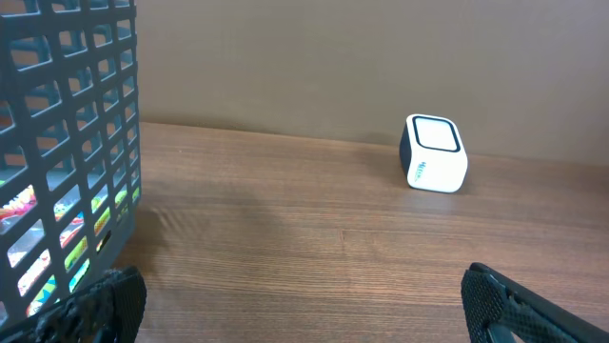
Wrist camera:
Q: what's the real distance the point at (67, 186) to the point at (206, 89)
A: Approximately 44.0 centimetres
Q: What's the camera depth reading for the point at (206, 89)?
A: Approximately 58.6 centimetres
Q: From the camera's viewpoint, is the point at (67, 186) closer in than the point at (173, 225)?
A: Yes
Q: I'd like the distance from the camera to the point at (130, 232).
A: Approximately 32.4 centimetres
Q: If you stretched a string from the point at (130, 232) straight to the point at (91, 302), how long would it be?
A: Approximately 28.9 centimetres
